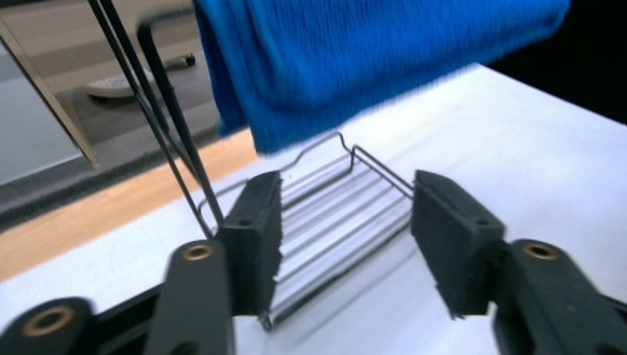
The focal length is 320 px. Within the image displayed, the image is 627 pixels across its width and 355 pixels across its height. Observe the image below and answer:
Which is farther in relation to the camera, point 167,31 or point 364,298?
point 167,31

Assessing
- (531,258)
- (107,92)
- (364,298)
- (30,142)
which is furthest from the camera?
(107,92)

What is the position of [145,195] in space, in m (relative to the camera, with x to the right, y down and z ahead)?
(-0.217, 0.025, 0.415)

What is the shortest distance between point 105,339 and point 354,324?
0.841ft

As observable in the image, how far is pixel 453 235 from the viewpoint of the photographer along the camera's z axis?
77mm

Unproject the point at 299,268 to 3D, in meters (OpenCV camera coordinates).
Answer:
(-0.013, 0.092, 0.322)

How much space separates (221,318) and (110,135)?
5.504 feet

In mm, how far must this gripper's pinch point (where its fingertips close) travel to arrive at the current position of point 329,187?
288

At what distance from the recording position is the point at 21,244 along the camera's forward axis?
362mm

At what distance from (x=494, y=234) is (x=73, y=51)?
1.392m

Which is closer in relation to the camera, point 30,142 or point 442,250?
point 442,250

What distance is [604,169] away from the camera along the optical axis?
421 mm

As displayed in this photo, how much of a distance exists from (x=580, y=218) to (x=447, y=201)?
396mm

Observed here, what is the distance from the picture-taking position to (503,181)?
1.337 ft

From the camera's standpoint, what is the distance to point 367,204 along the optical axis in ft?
1.249

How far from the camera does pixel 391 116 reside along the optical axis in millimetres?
508

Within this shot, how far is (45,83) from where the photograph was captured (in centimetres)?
107.6

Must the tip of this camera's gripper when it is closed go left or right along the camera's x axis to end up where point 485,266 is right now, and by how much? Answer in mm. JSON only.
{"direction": "right", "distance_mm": 28}

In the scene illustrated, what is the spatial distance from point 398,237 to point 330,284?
0.307 ft

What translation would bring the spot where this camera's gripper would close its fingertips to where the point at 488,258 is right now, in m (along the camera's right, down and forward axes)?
(0.029, 0.011, -0.042)

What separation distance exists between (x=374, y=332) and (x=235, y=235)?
0.251m

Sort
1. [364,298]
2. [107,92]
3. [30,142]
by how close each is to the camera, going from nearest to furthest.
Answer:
[364,298] → [30,142] → [107,92]

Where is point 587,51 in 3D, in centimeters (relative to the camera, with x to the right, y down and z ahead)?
(88.5, -40.5, 102.2)

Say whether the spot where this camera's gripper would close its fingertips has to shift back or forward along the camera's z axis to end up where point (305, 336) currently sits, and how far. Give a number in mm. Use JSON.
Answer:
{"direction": "forward", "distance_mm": 165}

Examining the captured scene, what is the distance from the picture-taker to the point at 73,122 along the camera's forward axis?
1232 mm

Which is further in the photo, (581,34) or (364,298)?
(581,34)

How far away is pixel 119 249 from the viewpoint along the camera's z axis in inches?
13.27
